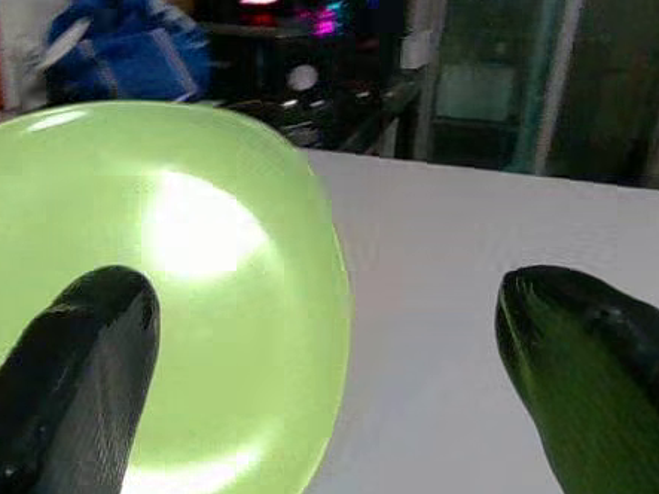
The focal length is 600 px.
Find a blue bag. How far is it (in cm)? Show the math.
Pixel: (133, 46)
Edges: (48, 37), (206, 37)
Apparent span = 206 - 48 = 158 px
Real span ≈ 27.6 cm
Depth = focal length · real span / apparent span = 600 · 27.6 / 158 = 104.8 cm
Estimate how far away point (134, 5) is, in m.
1.030
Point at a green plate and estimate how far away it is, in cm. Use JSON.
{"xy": [192, 195], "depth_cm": 29.0}
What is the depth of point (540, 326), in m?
0.086
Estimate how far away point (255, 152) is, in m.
0.292
